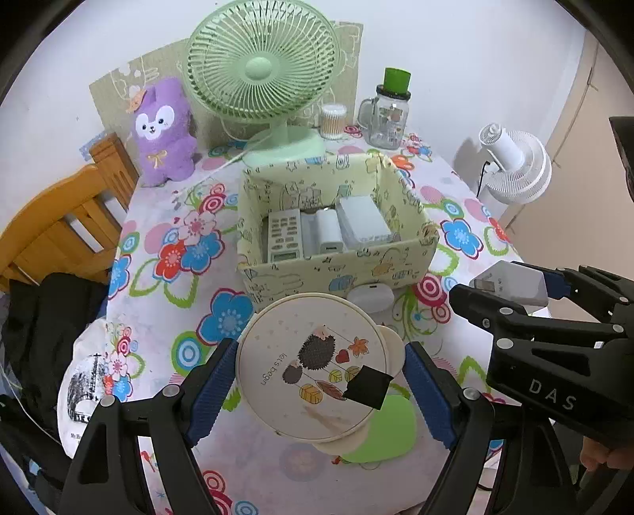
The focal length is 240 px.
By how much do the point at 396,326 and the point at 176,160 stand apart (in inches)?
18.73

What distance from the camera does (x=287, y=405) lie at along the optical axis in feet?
0.322

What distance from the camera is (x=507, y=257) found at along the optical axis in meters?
0.334

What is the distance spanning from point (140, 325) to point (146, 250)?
0.438 ft

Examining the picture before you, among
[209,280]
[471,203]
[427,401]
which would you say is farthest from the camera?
[471,203]

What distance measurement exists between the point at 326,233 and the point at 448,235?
0.701 ft

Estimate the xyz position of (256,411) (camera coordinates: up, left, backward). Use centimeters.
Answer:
(-6.3, 2.9, -9.8)

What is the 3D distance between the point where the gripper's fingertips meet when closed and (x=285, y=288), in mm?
109

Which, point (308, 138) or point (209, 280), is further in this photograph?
point (308, 138)

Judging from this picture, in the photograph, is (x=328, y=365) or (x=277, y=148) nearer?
(x=328, y=365)

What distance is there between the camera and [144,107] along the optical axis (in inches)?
11.31

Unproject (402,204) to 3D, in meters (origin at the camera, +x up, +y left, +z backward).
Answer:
(0.086, -0.100, -0.270)

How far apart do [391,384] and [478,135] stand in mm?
905

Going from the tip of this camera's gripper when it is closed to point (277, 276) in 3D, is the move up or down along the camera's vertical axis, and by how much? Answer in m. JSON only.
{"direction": "up", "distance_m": 0.035}

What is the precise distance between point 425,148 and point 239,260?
0.529 m

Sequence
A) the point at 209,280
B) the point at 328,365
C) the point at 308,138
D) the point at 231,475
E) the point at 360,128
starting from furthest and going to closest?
the point at 360,128, the point at 308,138, the point at 209,280, the point at 231,475, the point at 328,365

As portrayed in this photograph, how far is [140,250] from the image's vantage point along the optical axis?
0.325 m

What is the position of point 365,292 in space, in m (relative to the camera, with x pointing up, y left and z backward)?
(-0.017, -0.048, -0.252)

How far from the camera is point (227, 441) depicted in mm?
204

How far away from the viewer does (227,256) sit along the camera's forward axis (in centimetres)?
32.0

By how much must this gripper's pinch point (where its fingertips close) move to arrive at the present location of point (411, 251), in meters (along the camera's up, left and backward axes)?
(0.058, -0.087, -0.088)

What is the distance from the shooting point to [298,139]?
1.438 ft

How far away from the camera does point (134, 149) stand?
15.08 inches

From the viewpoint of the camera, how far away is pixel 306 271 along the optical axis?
0.212 m

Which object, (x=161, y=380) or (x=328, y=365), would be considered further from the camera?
(x=161, y=380)

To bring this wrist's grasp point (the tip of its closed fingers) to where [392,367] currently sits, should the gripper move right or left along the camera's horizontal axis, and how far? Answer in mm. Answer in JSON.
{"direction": "right", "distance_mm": 35}

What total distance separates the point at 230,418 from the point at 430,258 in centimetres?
27.8
